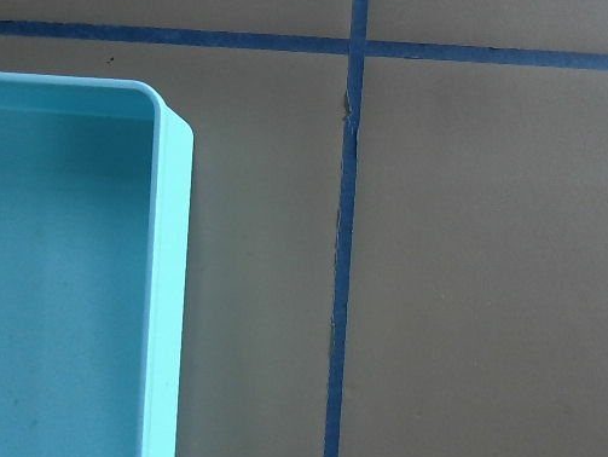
Is the camera more than 0.79 meters away from the point at <287, 431>? Answer yes or no.
Answer: No
Camera-to-point at <391, 243> range?
Answer: Approx. 0.373 meters
Quick one: depth of the point at <435, 123>?
Answer: Approx. 0.364 meters
From the camera's point of view, is the point at <347, 207> more than 0.3 meters away? Answer yes or no.
Answer: Yes
I'm wondering how far the point at <435, 123> is from the point at <296, 187>.
Answer: Approx. 0.101 meters
